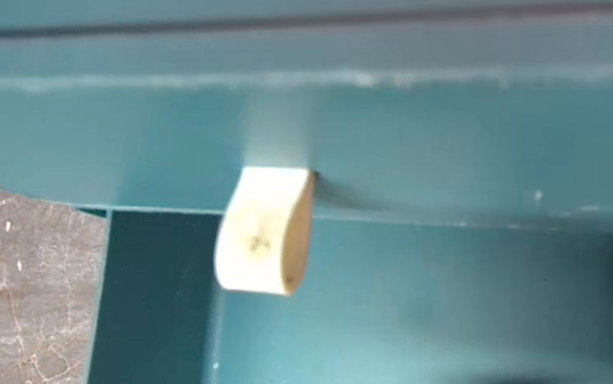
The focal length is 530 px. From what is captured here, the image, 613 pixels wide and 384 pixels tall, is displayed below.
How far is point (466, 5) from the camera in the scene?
2.23 inches

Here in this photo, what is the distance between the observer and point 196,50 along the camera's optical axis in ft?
0.222

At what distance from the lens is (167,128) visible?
3.41 inches

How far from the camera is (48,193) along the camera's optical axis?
6.17 inches

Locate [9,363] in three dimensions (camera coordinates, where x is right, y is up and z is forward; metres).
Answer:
(-0.177, -0.101, 0.380)

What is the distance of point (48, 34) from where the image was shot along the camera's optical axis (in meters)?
0.082

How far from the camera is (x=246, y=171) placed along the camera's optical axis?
0.338ft

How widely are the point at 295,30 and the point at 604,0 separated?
3.4 centimetres

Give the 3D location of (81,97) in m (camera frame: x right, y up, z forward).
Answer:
(-0.028, 0.011, 0.081)

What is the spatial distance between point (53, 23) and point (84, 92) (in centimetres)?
1.1

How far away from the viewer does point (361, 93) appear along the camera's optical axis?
2.40 inches

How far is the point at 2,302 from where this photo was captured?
0.395m

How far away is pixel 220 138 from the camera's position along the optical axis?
8.8cm

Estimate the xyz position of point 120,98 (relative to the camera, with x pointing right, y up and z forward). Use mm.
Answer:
(-23, 11, 78)
